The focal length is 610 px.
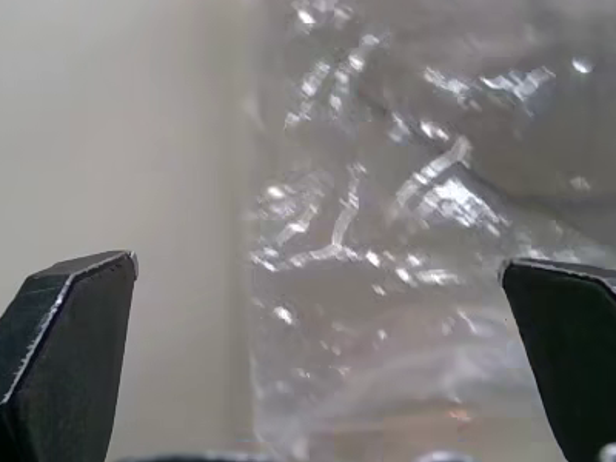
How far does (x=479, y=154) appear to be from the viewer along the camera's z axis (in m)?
0.173

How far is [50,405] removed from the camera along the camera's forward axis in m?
0.063

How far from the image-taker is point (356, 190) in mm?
173

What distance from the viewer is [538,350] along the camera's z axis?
3.67 inches

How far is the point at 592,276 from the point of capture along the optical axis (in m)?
0.078

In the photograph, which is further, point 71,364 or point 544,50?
point 544,50

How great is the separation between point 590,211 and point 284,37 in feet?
0.373

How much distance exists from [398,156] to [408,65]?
0.108 ft

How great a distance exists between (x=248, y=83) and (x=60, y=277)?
0.142m

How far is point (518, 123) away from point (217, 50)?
106mm

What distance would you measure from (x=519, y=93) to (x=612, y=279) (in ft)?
0.377

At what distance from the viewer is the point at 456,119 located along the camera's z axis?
179mm

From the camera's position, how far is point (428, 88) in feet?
0.609

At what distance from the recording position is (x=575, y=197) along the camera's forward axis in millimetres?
164

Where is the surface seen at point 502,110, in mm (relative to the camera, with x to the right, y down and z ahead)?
(56, -35, 178)

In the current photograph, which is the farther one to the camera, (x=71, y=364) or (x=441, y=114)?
(x=441, y=114)

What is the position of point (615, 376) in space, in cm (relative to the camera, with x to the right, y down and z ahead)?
(3.6, 1.7, 7.3)

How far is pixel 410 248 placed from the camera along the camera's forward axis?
0.527 ft

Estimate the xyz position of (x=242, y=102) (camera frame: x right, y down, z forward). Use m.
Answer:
(-0.022, -0.042, 0.201)

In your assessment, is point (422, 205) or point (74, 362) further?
point (422, 205)

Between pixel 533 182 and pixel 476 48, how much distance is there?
4.8 centimetres
